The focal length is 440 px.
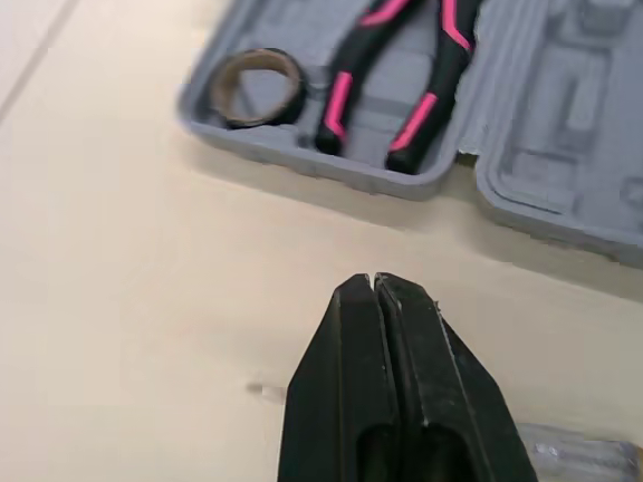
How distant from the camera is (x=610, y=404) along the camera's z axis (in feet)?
0.44

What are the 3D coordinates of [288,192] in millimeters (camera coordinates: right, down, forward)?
(-14, -20, 188)

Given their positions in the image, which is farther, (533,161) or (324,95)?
(324,95)

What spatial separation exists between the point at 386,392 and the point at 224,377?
0.388 ft

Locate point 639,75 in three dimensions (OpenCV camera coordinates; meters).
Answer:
(0.122, -0.064, 0.164)

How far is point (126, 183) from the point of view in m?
0.21

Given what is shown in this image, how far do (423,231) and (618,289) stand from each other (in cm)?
6.9

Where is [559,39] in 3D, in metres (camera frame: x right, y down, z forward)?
(0.097, -0.082, 0.175)

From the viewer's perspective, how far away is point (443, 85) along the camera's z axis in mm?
167

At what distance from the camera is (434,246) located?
0.17m

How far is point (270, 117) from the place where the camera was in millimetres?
182

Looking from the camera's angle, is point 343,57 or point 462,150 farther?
point 343,57

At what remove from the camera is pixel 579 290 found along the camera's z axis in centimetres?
14.8

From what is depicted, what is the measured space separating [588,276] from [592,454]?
5.8cm

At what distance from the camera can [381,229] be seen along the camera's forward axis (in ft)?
0.57

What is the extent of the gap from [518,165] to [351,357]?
0.13 meters

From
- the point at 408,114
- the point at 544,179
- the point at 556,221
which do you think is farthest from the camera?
the point at 408,114

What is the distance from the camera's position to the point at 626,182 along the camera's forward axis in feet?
0.50

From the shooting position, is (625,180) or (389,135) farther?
(389,135)

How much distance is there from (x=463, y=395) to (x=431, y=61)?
16.2cm

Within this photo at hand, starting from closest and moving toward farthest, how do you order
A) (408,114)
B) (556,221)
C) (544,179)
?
1. (556,221)
2. (544,179)
3. (408,114)

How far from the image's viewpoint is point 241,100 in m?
0.20

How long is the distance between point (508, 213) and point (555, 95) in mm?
60
